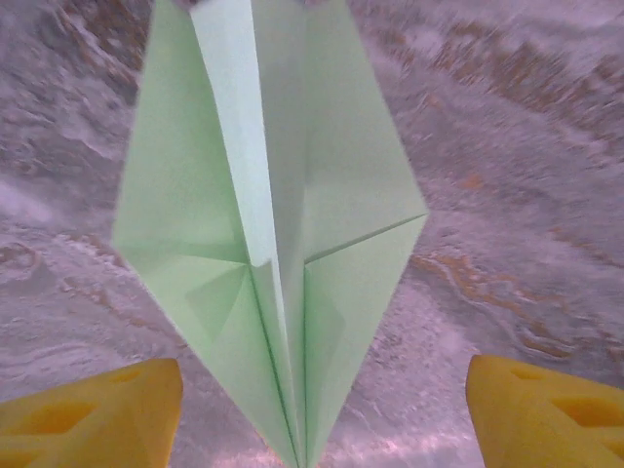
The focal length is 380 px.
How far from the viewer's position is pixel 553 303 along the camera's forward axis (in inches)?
7.04

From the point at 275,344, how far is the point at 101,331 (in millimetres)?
81

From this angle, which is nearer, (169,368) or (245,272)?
(169,368)

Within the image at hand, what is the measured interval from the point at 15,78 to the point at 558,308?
259 mm

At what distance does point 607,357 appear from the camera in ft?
0.599

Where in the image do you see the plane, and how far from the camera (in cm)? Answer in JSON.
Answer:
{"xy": [273, 224], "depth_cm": 13.0}

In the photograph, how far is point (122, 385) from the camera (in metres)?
0.075

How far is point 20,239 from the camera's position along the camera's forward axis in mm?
160

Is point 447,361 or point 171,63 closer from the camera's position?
point 171,63

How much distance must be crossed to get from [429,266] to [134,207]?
125 millimetres

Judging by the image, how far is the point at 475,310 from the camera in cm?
17.6

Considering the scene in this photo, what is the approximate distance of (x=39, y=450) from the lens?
0.055 m

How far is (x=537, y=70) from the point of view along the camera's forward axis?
17.0cm

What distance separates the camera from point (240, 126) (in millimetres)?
131

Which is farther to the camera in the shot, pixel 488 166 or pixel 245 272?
pixel 488 166

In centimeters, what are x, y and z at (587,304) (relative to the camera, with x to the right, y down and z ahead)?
(12.9, 3.3, 18.0)

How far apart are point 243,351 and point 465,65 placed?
0.501 ft

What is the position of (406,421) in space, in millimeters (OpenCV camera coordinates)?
(42, 88, 178)
